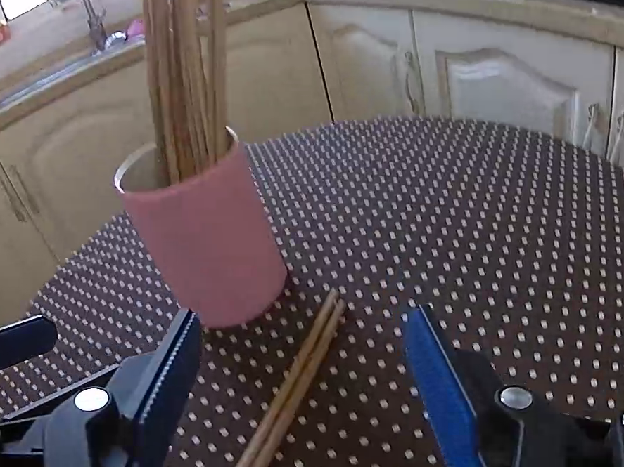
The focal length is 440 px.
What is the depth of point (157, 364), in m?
0.087
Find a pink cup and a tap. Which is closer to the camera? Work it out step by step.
Pink cup: at (205, 229), depth: about 22.5 cm
Tap: at (96, 29), depth: about 112.6 cm
Comparison: 22.5 < 112.6
Answer: pink cup
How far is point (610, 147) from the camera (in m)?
0.456
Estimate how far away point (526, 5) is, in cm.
47.9
